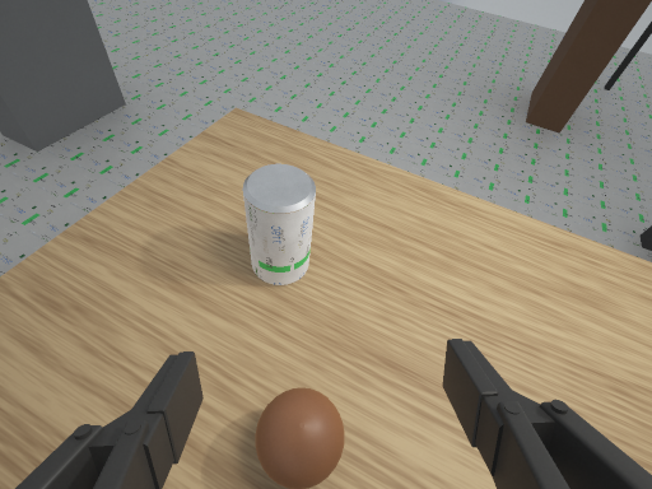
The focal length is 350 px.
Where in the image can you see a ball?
(299,438)

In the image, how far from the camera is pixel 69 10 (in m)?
1.560

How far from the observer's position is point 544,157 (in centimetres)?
207.0

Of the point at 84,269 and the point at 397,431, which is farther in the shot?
the point at 84,269

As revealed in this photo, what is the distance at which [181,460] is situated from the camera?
27.7cm

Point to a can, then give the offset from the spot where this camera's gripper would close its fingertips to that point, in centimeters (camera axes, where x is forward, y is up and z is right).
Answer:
(279, 222), offset (15.6, 7.3, -4.0)

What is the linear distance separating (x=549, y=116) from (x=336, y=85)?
1.395 m

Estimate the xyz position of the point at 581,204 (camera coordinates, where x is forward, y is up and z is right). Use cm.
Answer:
(182.0, 21.0, 134.0)

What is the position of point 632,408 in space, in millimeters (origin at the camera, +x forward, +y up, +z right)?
(338, -159, 298)

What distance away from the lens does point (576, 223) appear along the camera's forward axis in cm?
172.1

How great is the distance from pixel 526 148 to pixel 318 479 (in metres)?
2.362

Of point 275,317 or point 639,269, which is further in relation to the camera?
point 639,269

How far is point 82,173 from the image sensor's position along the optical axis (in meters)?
1.614

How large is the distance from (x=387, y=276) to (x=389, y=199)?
136 millimetres

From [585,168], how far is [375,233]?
86.32 inches

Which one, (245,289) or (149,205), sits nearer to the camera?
(245,289)

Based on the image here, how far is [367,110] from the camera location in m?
2.222

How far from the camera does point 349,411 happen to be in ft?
1.022

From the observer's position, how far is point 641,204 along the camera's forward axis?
186.8cm
